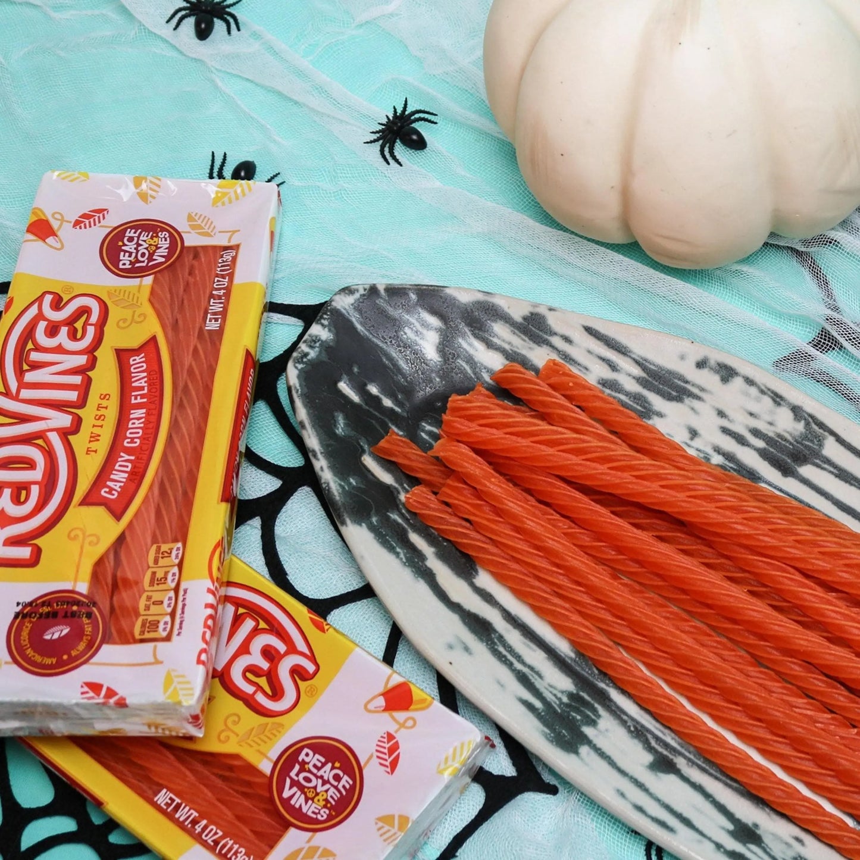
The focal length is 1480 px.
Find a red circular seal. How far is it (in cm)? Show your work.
Pixel: (55, 633)
Edge pixels: (9, 652), (102, 615)
Apparent size = √((102 - 9)² + (652 - 615)²) = 100 px
True size ≈ 3.3 cm
Depth = focal length · true size / apparent size = 1480 · 3.3 / 100 = 48.8 cm
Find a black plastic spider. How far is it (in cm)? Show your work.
Pixel: (401, 131)
Edge pixels: (379, 148), (432, 111)
Apparent size = √((432 - 379)² + (148 - 111)²) = 65 px
True size ≈ 2.7 cm
Depth = focal length · true size / apparent size = 1480 · 2.7 / 65 = 61.5 cm
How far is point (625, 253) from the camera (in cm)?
59.6
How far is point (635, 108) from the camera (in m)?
0.53
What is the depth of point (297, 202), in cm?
61.7
